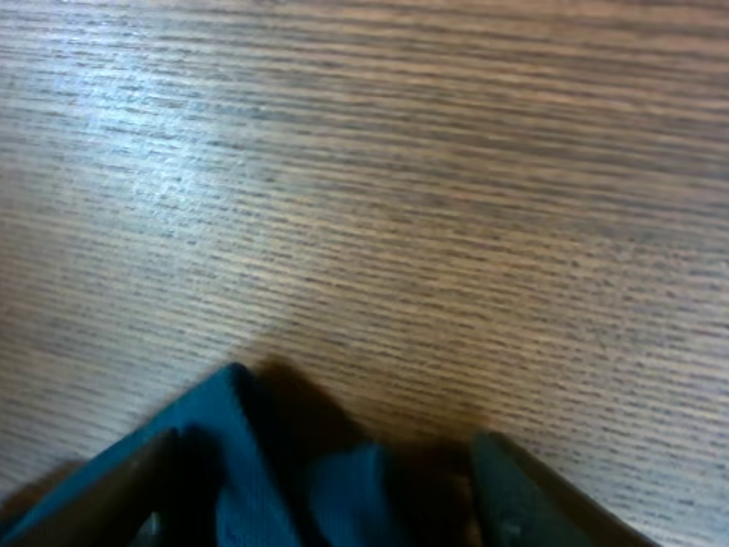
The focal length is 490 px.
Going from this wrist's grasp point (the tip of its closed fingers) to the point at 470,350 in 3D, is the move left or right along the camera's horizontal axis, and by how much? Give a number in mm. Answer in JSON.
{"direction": "right", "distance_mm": 26}

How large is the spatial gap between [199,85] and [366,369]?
6.8 cm

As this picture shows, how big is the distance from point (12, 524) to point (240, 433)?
92mm

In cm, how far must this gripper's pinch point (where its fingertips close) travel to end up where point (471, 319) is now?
3.6

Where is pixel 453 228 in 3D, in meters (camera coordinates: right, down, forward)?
(0.017, -0.008, 0.094)

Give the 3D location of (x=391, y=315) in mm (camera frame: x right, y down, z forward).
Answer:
(5, 8, 99)

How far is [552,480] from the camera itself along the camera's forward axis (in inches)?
2.85

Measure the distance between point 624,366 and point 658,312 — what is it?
1.1cm

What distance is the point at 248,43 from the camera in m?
0.096

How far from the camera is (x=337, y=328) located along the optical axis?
0.102m

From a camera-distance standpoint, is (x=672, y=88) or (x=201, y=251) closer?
(x=672, y=88)

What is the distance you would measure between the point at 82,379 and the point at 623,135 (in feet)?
0.417

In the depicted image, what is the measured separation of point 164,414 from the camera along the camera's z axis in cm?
9.6

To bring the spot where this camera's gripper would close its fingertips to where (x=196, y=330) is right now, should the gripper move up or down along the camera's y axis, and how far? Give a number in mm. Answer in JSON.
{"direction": "up", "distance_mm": 22}

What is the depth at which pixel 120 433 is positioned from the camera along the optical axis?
11.7 centimetres

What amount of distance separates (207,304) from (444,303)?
0.167 ft

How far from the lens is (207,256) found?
10.5 cm

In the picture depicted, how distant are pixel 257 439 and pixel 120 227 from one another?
0.057 m

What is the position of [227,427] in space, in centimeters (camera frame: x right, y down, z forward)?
(-2.5, 2.8, 8.9)

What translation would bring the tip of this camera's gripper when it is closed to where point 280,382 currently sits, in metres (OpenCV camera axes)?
(-0.013, -0.011, 0.011)

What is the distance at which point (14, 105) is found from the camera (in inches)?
4.27

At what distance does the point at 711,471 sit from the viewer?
0.092 metres

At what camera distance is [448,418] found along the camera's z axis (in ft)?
0.328
